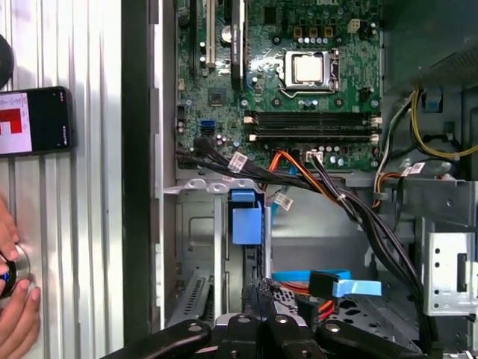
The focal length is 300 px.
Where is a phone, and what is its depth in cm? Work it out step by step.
Pixel: (35, 122)
Endpoints: (32, 89), (37, 153)
Span in pixels = √((37 − 32)² + (153 − 89)²) = 64 px
True span ≈ 7.8 cm
Depth = focal length × true span ÷ span in pixels = 300 × 7.8 ÷ 64 = 36.6 cm
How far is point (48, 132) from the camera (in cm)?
36.0
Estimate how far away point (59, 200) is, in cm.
37.6
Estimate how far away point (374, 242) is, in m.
0.261
